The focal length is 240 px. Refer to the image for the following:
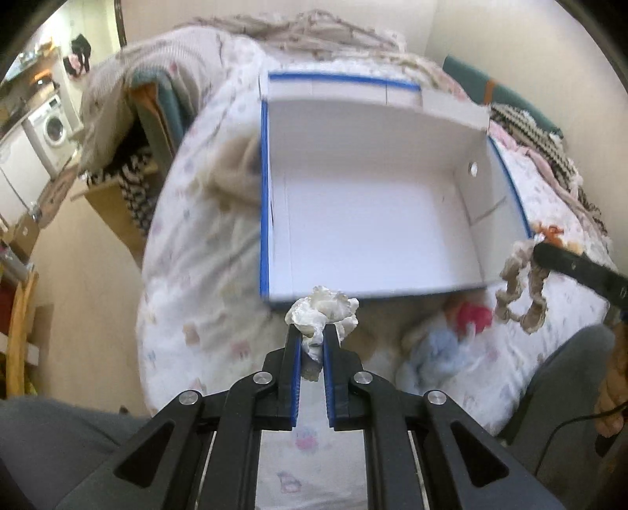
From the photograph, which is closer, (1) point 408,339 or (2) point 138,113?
(1) point 408,339

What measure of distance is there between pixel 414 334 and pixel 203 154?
442 mm

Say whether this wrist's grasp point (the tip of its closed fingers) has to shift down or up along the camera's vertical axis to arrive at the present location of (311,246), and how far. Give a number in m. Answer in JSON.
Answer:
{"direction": "up", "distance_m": 0.060}

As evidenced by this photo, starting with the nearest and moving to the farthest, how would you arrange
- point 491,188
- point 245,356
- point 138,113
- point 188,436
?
point 188,436 → point 245,356 → point 491,188 → point 138,113

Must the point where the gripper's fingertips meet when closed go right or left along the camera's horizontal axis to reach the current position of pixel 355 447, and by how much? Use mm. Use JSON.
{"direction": "right", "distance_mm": 45}

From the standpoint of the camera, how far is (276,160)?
33.0 centimetres

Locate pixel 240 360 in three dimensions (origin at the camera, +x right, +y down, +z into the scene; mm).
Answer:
(-78, 101, 241)

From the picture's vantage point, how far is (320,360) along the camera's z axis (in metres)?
0.10

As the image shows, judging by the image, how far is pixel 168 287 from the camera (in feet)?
0.91

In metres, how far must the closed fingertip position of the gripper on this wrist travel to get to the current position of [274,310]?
0.15

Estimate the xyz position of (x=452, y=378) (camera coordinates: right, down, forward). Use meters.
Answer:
(0.173, 0.137, 0.237)

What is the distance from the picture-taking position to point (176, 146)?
1.441 feet

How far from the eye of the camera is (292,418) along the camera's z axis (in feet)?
0.20

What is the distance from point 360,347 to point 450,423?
0.713 feet

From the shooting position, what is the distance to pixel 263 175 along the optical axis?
20.1 centimetres

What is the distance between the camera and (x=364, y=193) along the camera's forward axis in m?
0.34

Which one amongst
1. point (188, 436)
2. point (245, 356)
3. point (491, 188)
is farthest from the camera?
point (491, 188)

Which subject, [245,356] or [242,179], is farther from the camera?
[242,179]

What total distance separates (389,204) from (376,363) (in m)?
0.22

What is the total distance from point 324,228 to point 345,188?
0.07 meters

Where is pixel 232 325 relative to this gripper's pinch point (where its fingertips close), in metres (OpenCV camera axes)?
(-0.090, 0.032, 0.129)

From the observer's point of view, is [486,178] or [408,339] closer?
[408,339]

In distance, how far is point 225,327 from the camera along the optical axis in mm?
257

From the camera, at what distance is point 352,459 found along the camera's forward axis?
0.612 feet

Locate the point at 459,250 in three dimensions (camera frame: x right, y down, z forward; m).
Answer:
(0.230, -0.025, 0.325)

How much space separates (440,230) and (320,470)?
1.163 feet

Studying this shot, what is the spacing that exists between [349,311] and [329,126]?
0.834 ft
